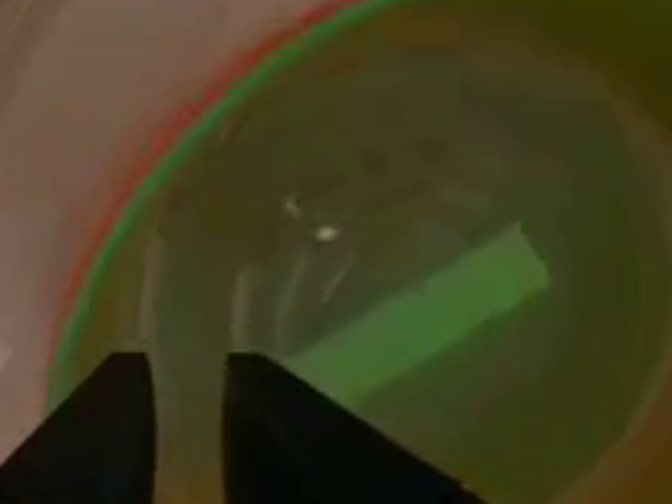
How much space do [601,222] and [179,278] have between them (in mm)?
67

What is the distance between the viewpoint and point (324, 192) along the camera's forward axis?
6.54 inches

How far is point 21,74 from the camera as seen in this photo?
15.3 cm

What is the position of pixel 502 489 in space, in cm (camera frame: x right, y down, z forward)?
(2.7, 4.0, 18.9)

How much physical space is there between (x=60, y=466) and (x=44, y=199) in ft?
0.296

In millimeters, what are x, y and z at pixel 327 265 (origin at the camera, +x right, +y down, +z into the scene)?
(-2, 2, 170)

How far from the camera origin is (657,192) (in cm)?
17.7

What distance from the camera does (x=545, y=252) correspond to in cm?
17.9

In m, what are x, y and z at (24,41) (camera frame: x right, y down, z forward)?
(-0.046, -0.031, 0.152)

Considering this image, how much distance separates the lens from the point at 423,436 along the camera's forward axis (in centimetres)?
18.3

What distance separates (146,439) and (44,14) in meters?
0.088

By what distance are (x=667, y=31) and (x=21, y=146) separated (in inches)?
3.58

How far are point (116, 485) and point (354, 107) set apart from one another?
0.323 ft

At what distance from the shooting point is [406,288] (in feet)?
0.574

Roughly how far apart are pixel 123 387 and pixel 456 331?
0.302ft

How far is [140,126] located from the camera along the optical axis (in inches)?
6.35

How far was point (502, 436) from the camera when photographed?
187 millimetres

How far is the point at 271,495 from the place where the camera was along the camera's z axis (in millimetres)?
87
